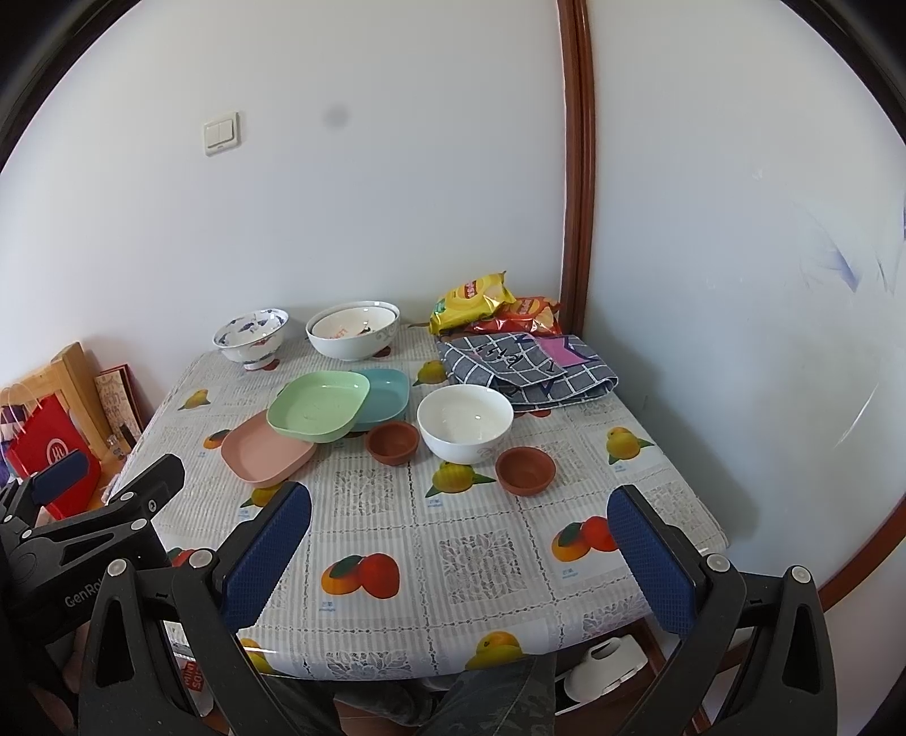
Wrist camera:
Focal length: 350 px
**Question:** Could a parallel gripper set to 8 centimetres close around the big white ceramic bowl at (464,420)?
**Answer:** no

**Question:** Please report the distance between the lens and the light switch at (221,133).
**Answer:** The light switch at (221,133) sits 46.5 centimetres from the camera.

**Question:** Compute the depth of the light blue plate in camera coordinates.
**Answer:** The estimated depth of the light blue plate from the camera is 56.0 centimetres.

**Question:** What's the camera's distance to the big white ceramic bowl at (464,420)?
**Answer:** The big white ceramic bowl at (464,420) is at a depth of 48.2 centimetres.

